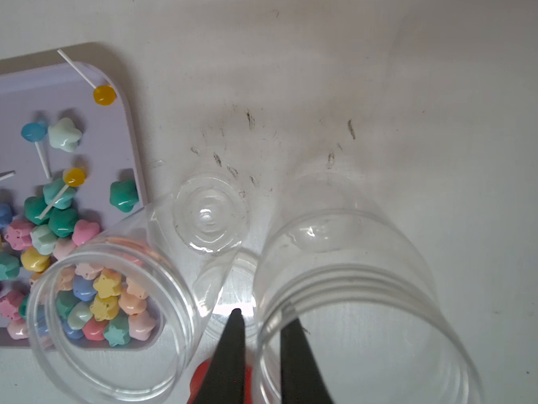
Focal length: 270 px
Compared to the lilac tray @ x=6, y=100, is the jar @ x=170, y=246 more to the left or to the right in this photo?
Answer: right
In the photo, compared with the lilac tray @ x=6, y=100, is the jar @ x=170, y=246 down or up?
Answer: down
